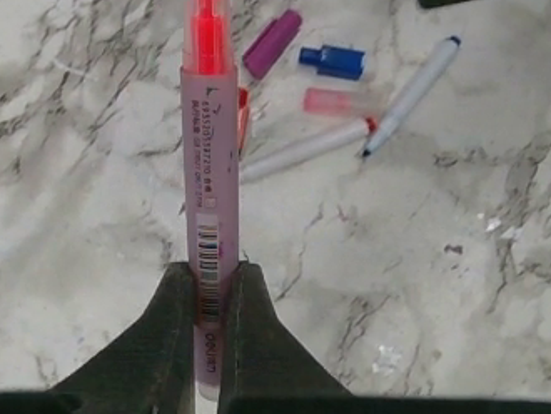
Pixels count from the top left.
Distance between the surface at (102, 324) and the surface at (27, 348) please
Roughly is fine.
4 centimeters

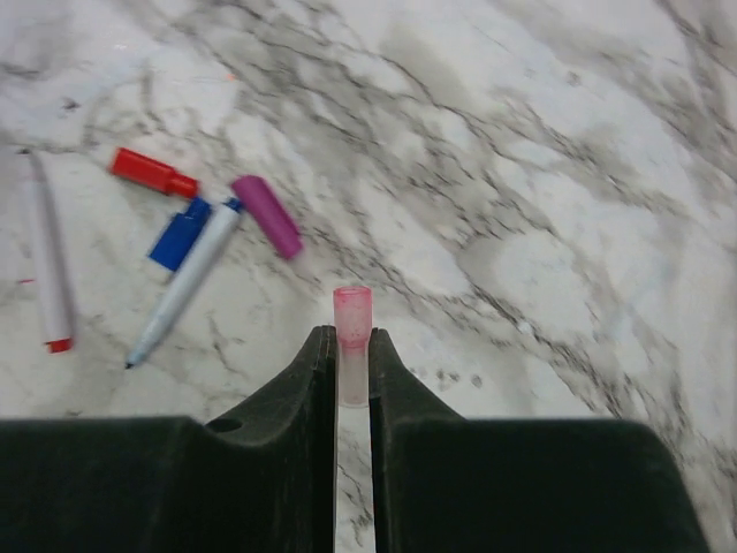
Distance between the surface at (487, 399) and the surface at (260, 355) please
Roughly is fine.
11 centimeters

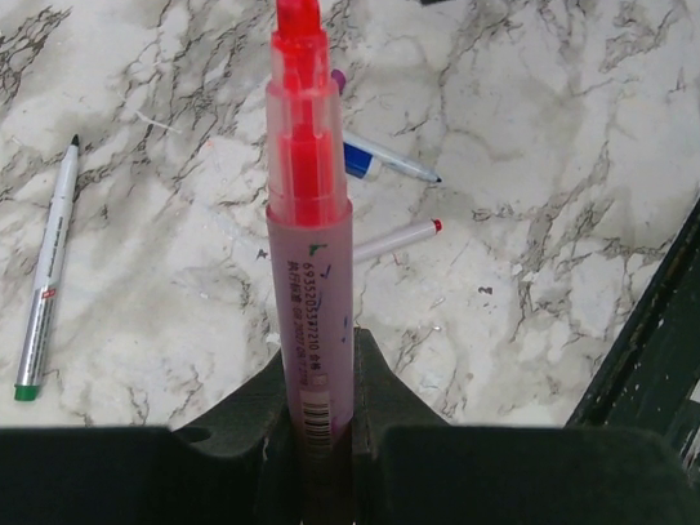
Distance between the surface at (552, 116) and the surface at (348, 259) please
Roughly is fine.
32 centimeters

